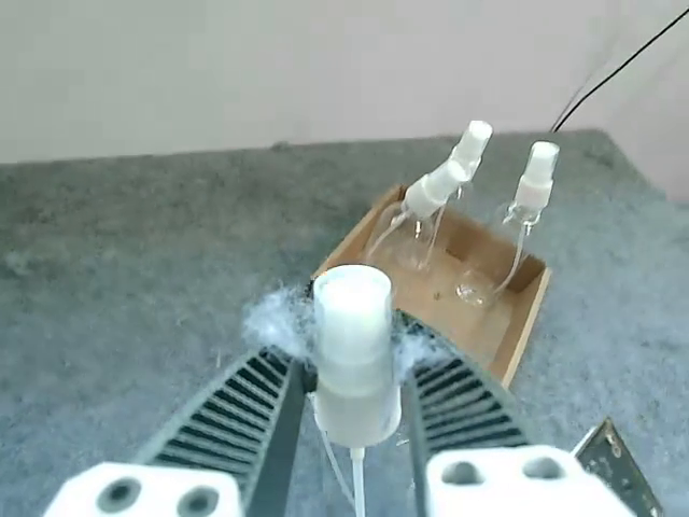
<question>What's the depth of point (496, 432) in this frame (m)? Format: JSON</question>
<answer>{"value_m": 0.088}</answer>
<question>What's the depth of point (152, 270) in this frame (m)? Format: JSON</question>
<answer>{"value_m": 0.385}</answer>
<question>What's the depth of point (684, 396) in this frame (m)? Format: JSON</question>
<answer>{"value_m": 0.410}</answer>
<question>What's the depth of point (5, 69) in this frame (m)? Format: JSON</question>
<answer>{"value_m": 0.360}</answer>
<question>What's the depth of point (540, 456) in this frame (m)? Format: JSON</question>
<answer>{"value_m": 0.079}</answer>
